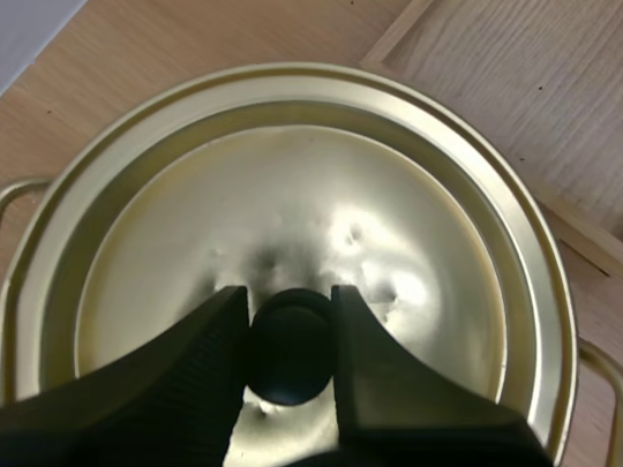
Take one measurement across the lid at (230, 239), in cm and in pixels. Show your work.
Physical size ≈ 16.1 cm
Endpoints: (36, 219), (563, 275)
Apparent size = √((563 − 36)² + (275 − 219)²) = 530 px
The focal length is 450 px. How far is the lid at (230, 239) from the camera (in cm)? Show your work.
Depth = focal length × physical size / apparent size = 450 × 16.1 / 530 = 13.7 cm
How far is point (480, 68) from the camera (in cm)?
22.7
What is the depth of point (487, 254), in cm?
14.5
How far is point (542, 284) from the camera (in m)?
0.135
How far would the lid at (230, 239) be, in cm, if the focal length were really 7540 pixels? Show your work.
Depth = focal length × physical size / apparent size = 7540 × 16.1 / 530 = 229.0 cm
